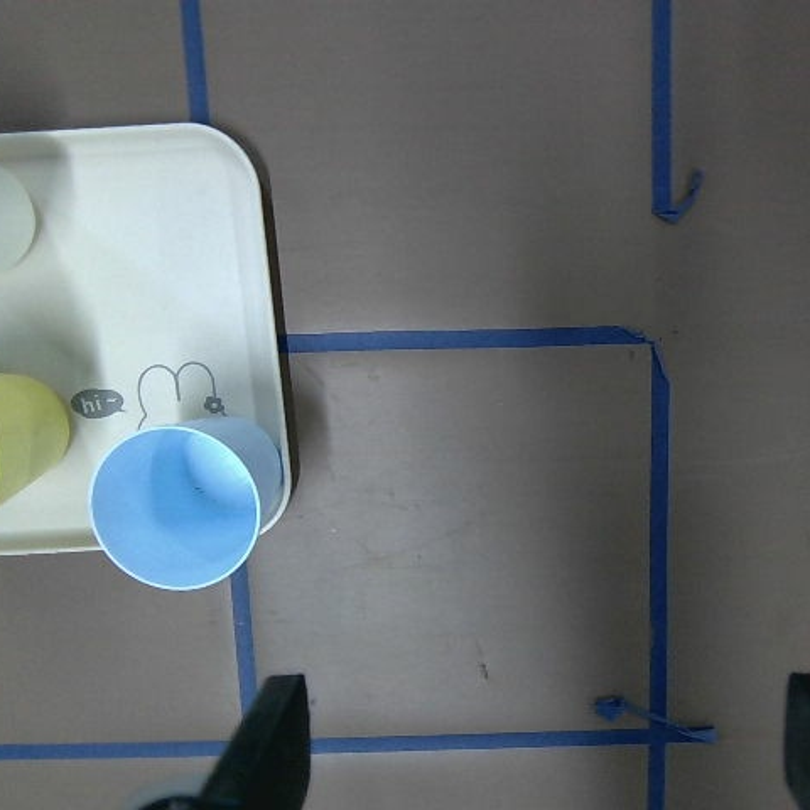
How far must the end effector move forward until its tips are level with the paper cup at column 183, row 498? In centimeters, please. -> Roughly 25.8cm.
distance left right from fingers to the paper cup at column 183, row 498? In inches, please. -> 7.1in to the left.
